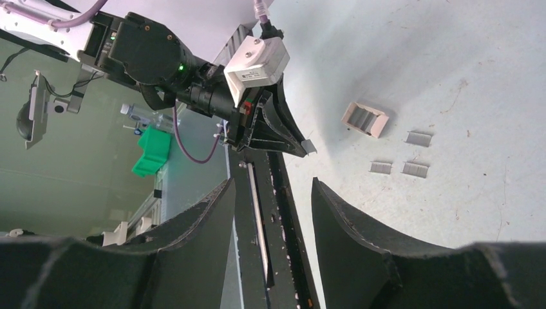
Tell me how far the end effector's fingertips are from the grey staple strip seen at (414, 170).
22 centimetres

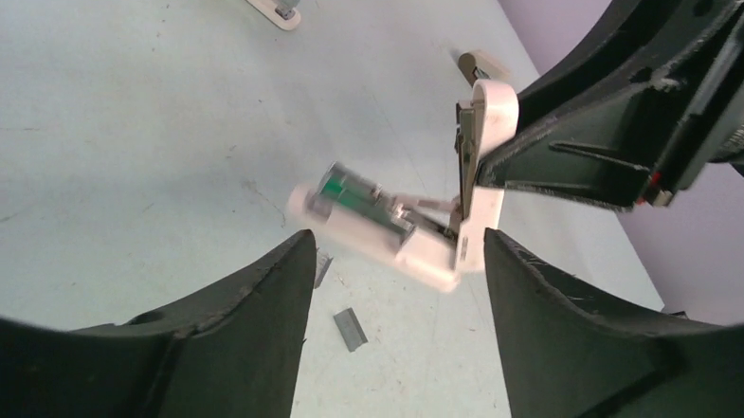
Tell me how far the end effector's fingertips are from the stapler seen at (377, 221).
7 centimetres

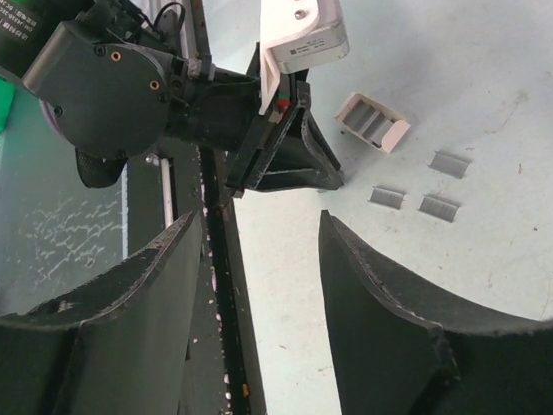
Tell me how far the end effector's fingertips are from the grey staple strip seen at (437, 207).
22 centimetres

